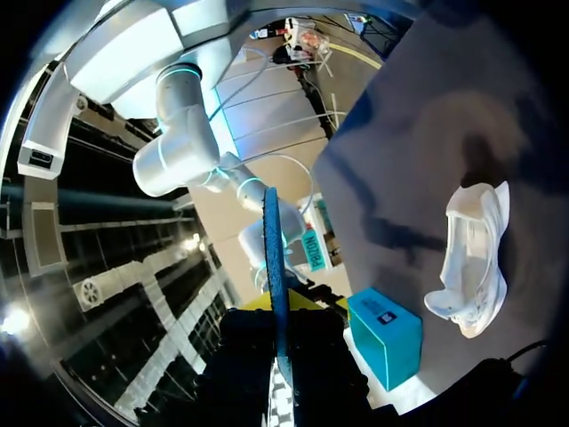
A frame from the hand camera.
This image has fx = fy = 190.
Depth of the insole at pixel <274, 258> from the viewer?
Answer:
8.6 centimetres
Quick one: pixel <290, 181> or pixel <212, 277>, which is farther out from the camera?
Answer:
Pixel <212, 277>
What's the distance to pixel <151, 102> from the camera position?
Answer:
36.6 centimetres
What depth does the camera see pixel <362, 85> at?
Answer:
120.1 centimetres
